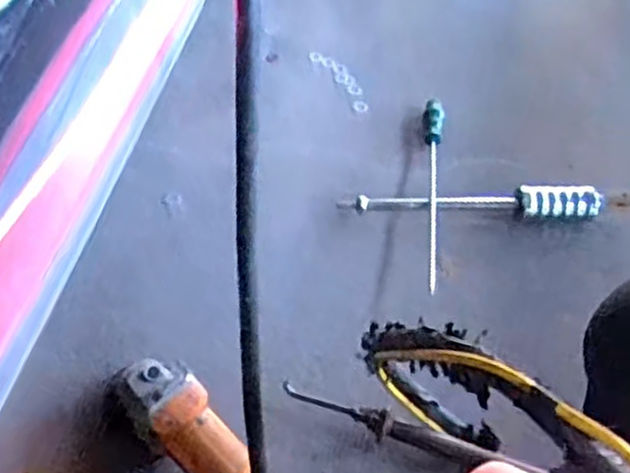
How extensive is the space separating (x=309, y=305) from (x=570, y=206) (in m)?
0.39

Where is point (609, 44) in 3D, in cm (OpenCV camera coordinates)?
(51.6, -33.6, 130.0)

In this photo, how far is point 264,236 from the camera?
0.91m

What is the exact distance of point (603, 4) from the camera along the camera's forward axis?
1.29 m

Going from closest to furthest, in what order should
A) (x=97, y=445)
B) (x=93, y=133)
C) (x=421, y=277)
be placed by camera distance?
(x=93, y=133) → (x=97, y=445) → (x=421, y=277)

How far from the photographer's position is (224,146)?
1035 mm

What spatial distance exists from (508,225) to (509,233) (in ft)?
0.04

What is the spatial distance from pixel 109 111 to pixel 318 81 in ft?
2.36

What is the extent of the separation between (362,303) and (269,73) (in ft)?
1.45

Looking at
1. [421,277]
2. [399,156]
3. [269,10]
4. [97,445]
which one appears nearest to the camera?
[97,445]

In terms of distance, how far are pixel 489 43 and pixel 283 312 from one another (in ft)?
2.29

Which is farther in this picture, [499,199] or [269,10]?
[269,10]

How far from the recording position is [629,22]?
1307 mm

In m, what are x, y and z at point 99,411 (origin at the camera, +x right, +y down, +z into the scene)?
(-0.231, 0.187, 0.765)

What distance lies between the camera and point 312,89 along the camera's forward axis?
112.5cm

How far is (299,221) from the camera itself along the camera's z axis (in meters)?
0.94

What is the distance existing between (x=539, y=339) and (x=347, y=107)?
1.490 feet

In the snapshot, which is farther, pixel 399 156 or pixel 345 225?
pixel 399 156

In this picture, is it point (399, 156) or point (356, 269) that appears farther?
point (399, 156)

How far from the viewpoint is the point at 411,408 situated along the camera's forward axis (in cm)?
75.2

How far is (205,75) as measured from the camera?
104.8 centimetres

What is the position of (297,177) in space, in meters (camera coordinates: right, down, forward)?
(-0.024, -0.079, 0.972)

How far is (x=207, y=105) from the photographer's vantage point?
1049 millimetres
